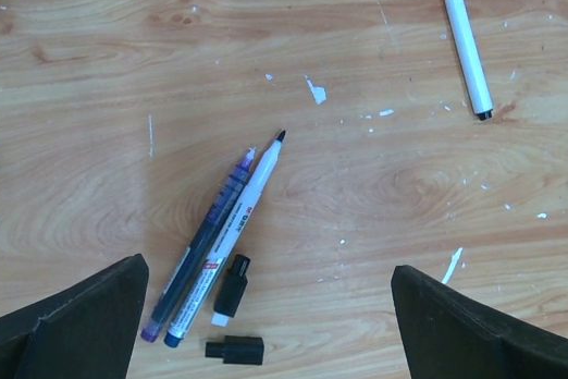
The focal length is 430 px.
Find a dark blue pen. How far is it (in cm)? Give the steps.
Position in the image: (231, 192)
Edges: (146, 340), (254, 151)
Span in pixels = √((254 − 146)² + (340 − 151)²) = 218 px
True span ≈ 12.0 cm
Depth = focal length × true span / span in pixels = 430 × 12.0 / 218 = 23.7 cm
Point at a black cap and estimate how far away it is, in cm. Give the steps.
Position in the image: (237, 350)
Edges: (205, 348), (263, 351)
Span in pixels = √((263 − 205)² + (351 − 348)²) = 58 px
True span ≈ 3.3 cm
Depth = focal length × true span / span in pixels = 430 × 3.3 / 58 = 24.5 cm
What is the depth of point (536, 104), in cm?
25.7
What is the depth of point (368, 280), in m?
0.259
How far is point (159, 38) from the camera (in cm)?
21.9
